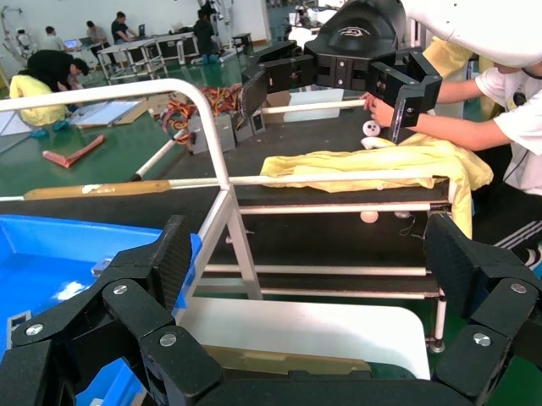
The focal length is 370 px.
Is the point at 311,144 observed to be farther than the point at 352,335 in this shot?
Yes

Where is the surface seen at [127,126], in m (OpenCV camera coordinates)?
(-1.694, -0.907, 4.431)

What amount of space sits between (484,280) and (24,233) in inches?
27.58

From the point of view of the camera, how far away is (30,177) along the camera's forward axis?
3.405 meters

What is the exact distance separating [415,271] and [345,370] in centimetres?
78.7

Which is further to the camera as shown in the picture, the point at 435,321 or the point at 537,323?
the point at 435,321

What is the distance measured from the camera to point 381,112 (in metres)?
1.273

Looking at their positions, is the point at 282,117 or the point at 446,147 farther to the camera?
the point at 282,117

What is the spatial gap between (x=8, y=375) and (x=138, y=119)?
16.306 ft

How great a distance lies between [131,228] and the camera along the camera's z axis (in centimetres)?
58.1

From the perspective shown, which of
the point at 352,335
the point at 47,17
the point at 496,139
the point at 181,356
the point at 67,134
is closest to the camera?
the point at 181,356

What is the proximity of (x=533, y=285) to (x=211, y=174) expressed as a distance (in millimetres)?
1356

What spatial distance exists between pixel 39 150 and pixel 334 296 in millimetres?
3825

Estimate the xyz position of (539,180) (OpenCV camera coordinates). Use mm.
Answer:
(867, -72, 1146)

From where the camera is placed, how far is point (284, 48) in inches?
12.88

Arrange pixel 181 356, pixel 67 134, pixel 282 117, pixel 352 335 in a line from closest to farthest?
pixel 181 356
pixel 352 335
pixel 282 117
pixel 67 134

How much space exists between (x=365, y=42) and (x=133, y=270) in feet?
0.902

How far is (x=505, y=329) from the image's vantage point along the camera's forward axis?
0.278 feet

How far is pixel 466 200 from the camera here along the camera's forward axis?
42.94 inches

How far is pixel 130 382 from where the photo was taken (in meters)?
0.373

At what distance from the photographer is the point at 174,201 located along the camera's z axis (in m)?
0.797

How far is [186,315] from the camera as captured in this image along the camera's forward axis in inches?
31.24

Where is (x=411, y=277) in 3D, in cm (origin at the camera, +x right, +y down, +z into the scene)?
(51.9, 27.4, 133.7)
